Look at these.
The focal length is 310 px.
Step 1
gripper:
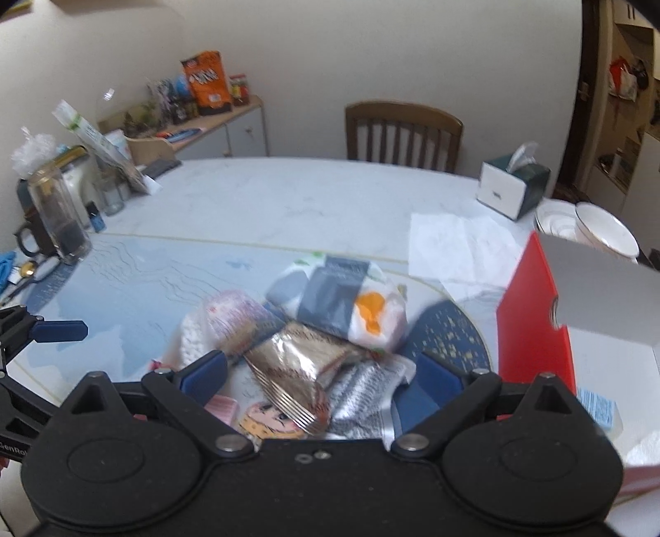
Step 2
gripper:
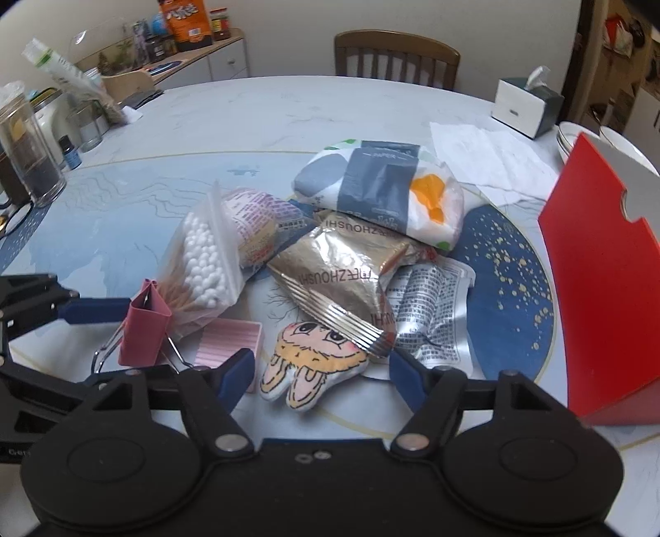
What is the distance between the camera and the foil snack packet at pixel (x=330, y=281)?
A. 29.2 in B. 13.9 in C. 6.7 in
C
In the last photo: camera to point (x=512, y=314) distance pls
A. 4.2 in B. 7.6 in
B
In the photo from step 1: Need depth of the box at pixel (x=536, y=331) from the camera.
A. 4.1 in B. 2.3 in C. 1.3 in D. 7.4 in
D
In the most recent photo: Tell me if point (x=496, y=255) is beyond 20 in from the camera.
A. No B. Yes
A
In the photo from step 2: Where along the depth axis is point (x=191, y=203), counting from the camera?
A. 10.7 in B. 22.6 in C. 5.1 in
A
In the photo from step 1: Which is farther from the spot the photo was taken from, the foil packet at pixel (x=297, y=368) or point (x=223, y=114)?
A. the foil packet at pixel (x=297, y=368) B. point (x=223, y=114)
B
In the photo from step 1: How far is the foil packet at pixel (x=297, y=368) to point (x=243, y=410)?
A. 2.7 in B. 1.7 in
A
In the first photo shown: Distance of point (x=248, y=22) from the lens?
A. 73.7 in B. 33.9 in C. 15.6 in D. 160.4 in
B
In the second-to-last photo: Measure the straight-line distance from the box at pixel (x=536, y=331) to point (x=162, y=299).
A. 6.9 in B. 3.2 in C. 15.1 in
C
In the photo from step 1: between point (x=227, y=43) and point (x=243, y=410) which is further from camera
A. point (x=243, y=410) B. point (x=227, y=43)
B
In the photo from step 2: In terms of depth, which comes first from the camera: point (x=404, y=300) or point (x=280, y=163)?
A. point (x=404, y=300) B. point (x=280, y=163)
A
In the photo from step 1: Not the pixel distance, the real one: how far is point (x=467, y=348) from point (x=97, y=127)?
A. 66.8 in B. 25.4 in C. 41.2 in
C
